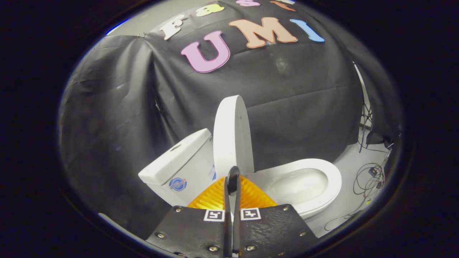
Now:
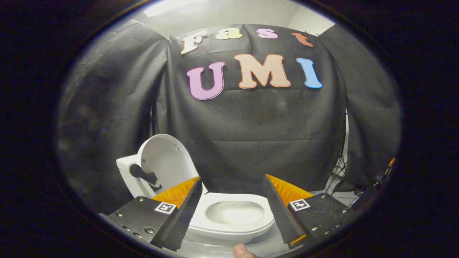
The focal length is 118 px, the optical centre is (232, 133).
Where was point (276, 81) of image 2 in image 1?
[283, 38]
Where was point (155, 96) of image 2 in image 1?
[154, 87]
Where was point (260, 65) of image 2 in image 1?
[259, 26]
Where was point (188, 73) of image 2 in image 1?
[182, 52]
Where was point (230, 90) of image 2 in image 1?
[239, 53]
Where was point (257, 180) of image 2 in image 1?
[300, 141]
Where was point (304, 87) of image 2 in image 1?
[310, 41]
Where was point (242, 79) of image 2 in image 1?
[248, 40]
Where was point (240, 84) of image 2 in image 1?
[248, 45]
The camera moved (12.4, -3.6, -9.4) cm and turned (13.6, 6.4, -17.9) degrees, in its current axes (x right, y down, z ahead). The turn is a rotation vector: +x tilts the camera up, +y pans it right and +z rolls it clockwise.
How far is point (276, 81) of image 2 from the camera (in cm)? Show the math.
Same point in image 1: (283, 38)
Lens distortion: too large to triangulate
Depth by eye: about 67.1 cm
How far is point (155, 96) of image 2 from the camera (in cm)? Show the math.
Same point in image 1: (154, 87)
Lens distortion: too large to triangulate
Depth by eye: about 69.5 cm
